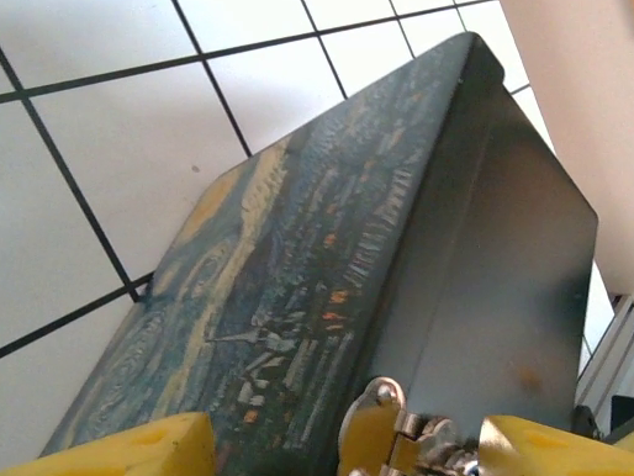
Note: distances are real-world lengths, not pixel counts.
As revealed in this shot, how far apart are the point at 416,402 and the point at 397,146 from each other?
65 mm

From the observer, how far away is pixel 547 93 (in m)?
0.59

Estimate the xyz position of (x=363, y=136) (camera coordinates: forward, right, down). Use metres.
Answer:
(0.146, 0.014, -0.030)

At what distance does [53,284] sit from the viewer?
223mm

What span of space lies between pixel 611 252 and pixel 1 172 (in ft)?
2.15

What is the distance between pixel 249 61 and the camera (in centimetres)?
31.4

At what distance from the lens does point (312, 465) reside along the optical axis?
8.3 cm

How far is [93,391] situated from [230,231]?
89 millimetres

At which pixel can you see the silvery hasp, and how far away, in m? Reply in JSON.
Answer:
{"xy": [371, 440], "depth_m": 0.088}

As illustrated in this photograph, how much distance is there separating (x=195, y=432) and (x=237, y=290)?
0.07m

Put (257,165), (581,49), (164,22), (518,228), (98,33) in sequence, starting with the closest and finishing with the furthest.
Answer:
(518,228), (257,165), (98,33), (164,22), (581,49)

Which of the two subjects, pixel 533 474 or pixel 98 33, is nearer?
pixel 533 474

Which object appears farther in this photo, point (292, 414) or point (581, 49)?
point (581, 49)

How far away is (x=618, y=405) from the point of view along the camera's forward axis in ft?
0.68

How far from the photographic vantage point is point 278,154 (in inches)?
7.89

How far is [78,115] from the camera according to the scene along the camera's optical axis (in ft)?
0.80

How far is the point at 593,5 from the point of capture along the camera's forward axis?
1.742ft

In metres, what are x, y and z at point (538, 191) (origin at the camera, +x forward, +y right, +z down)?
(0.147, 0.068, -0.014)
